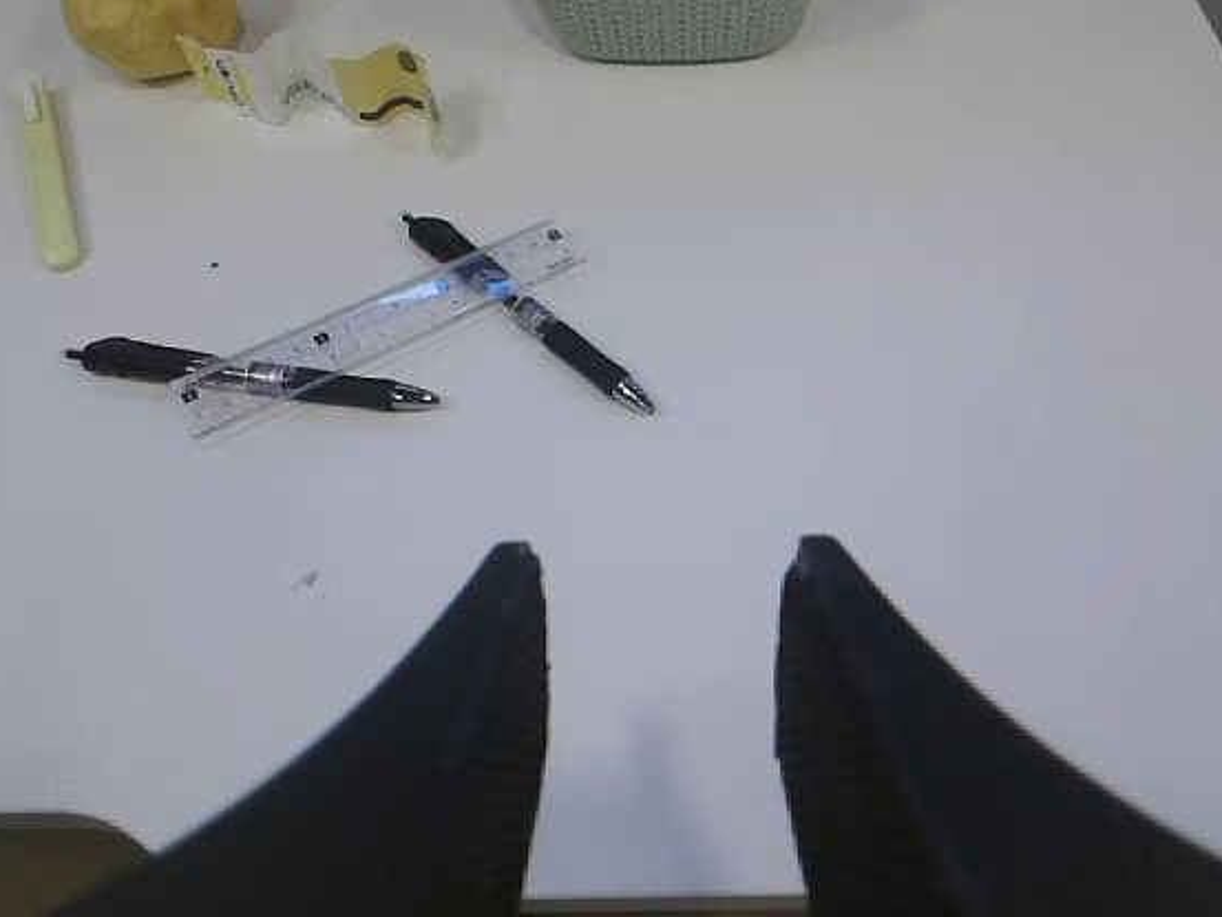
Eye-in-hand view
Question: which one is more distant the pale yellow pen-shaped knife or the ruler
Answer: The more distant is the pale yellow pen-shaped knife.

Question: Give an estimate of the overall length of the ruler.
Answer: I'd put the ruler at 16.0 cm.

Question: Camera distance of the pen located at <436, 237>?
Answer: Somewhere near 44.5 cm.

